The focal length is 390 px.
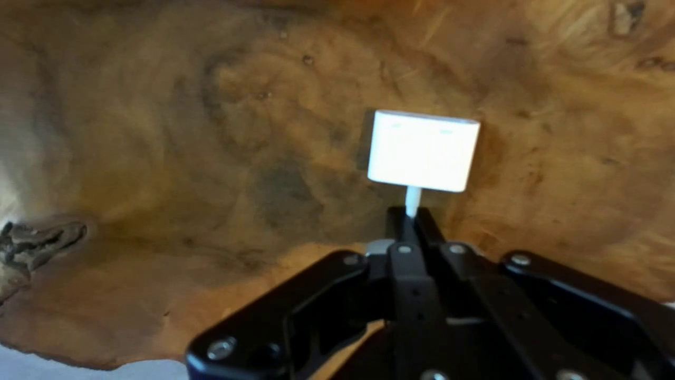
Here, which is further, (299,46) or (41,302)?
(41,302)

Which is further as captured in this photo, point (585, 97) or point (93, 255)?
point (93, 255)

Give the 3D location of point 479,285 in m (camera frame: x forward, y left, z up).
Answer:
(0.101, -0.036, -0.025)

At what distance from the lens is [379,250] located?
0.497ft

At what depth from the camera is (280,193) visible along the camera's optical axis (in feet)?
0.566

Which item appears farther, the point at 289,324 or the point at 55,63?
the point at 55,63

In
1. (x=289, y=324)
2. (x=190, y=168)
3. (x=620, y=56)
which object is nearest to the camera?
(x=289, y=324)

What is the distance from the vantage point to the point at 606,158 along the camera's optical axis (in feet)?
0.503

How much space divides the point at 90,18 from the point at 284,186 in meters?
0.094

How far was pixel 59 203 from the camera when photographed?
175 mm

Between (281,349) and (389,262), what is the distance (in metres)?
0.047

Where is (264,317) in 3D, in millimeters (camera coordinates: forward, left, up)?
(95, 19, -31)

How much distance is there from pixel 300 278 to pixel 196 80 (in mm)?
90

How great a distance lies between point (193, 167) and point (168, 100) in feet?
0.096

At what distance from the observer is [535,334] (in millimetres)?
82

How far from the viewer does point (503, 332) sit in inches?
3.34

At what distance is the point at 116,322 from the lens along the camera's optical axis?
0.690 ft

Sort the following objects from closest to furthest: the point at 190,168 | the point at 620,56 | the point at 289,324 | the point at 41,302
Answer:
the point at 289,324, the point at 620,56, the point at 190,168, the point at 41,302

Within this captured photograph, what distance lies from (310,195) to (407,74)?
6.6cm

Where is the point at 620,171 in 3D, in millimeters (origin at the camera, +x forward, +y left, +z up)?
(155, -112, 8)

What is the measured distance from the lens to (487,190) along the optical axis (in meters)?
0.163

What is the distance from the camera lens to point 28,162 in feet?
0.543
